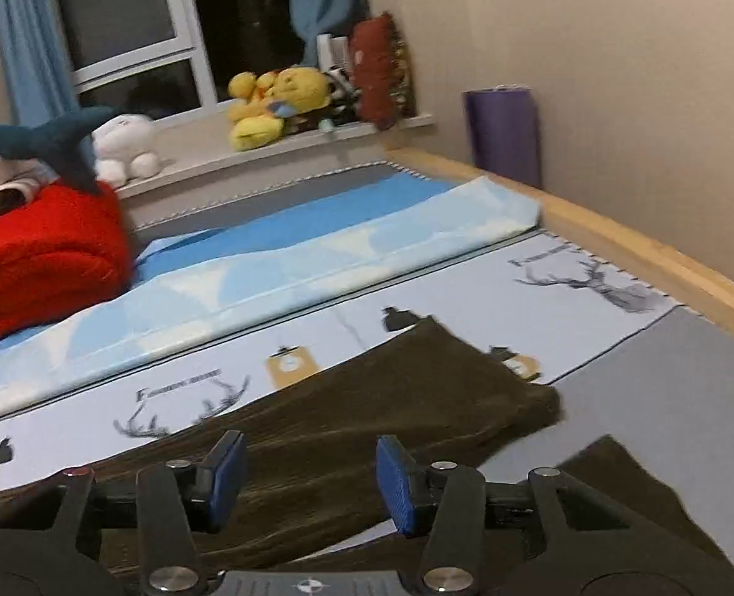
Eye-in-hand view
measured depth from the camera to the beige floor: no beige floor in this image
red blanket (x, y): (10,277)
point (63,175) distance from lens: 35.6 inches
